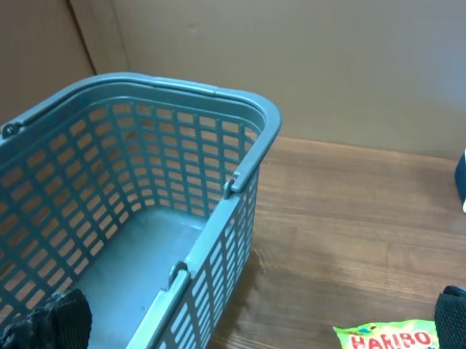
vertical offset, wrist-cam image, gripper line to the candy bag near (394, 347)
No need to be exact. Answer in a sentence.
Aligning the fingers with the candy bag, as seen in the wrist camera, takes a vertical move of 31 cm down.
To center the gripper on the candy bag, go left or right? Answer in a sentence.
To center on the candy bag, the arm must translate right.
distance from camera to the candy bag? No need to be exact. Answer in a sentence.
The estimated depth of the candy bag from the camera is 43 cm.
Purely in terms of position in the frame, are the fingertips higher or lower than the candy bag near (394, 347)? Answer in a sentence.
The fingertips are higher in the frame.
